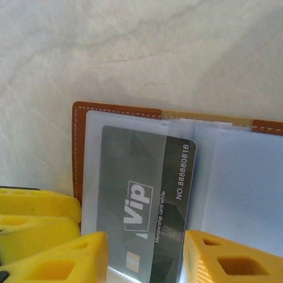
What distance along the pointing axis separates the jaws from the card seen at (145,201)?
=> 0.04 m
